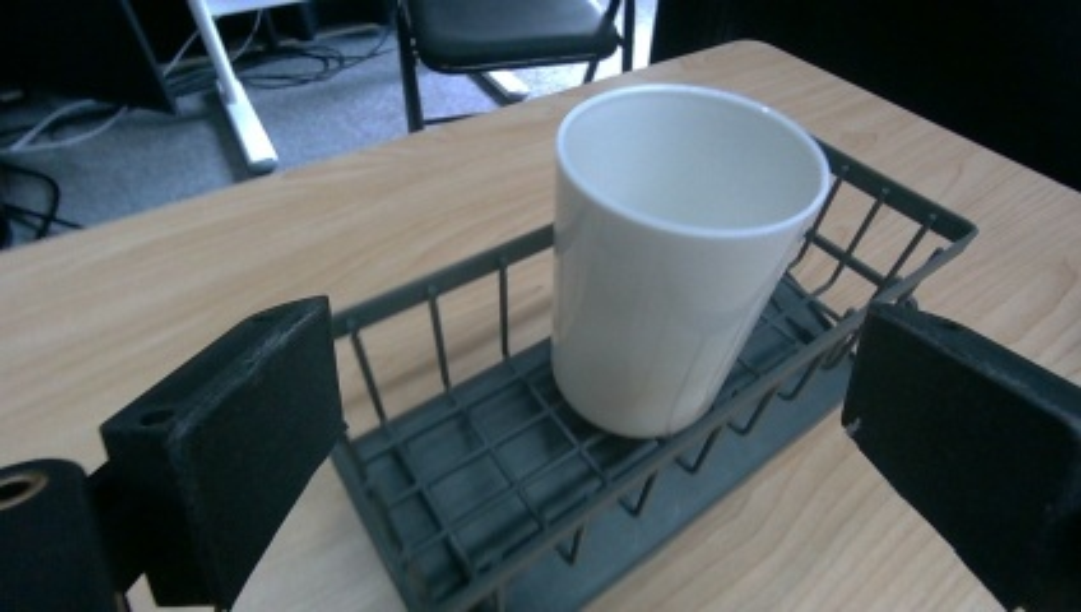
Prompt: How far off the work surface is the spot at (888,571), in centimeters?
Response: 0.0

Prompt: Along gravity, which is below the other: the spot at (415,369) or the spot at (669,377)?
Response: spot at (415,369)

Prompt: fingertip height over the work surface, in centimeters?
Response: 14.1

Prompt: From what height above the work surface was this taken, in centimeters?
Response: 23.0

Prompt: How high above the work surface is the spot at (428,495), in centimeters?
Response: 3.8

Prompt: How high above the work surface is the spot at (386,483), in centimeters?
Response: 3.7

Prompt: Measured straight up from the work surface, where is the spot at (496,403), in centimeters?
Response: 3.8

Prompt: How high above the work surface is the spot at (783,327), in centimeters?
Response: 2.4

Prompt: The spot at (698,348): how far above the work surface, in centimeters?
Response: 10.4

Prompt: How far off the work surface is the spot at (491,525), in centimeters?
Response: 3.4

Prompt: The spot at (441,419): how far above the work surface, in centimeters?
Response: 3.9

